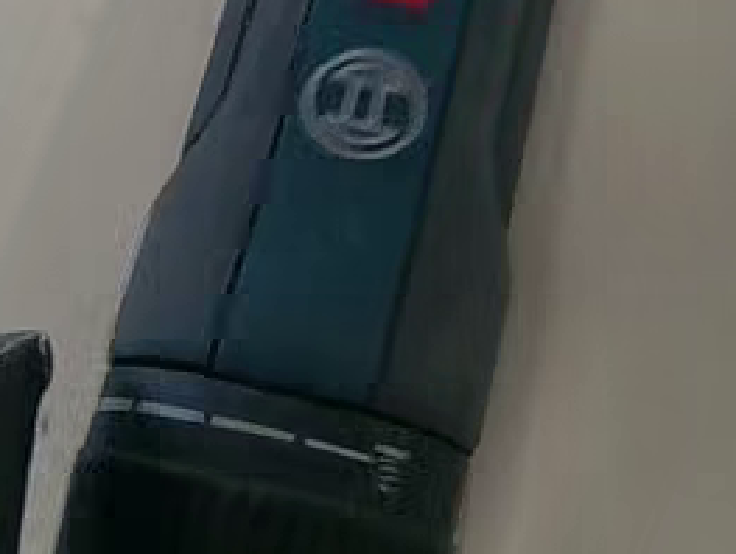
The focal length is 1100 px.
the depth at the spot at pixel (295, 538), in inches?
3.9 in, roughly.
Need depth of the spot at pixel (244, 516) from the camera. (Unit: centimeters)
About 9.8 cm.
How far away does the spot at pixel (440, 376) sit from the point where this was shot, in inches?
3.8 in from the camera.
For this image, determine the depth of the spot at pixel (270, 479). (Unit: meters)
About 0.099 m.
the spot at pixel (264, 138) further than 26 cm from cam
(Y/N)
N
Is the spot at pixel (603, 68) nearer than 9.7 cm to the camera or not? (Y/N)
N
